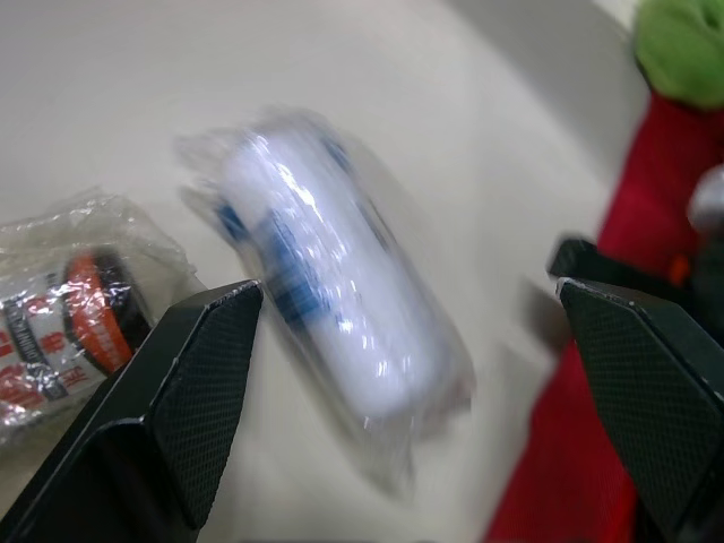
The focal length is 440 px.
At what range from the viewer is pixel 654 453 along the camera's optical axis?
69 millimetres

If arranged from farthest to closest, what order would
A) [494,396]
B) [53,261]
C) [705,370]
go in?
[494,396] > [53,261] > [705,370]

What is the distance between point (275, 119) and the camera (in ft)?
0.464

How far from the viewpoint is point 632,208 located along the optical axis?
0.200 m

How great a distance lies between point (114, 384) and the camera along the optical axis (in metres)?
0.063

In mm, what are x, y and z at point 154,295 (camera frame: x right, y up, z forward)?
(-53, -6, 111)

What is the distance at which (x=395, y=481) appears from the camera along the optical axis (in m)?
0.128

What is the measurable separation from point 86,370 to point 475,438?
0.373ft

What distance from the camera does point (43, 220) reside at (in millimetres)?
107

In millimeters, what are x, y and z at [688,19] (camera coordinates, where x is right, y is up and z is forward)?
(153, 119, 206)

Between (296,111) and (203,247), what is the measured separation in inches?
2.20

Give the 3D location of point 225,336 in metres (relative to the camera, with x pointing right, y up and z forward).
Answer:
(-0.025, -0.011, 0.079)

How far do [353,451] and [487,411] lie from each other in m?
0.051

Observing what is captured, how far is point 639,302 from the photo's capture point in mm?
76

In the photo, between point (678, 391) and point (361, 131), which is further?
point (361, 131)

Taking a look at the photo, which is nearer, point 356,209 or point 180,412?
point 180,412

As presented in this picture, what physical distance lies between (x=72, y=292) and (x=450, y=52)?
166mm

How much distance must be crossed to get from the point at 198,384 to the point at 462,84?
0.166 metres

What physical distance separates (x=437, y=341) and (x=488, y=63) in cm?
13.4

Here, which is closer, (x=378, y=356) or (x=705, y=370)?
(x=705, y=370)

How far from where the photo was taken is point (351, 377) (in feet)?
0.384

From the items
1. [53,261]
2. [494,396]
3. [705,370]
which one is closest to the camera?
[705,370]

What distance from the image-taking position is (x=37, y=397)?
9.5 cm
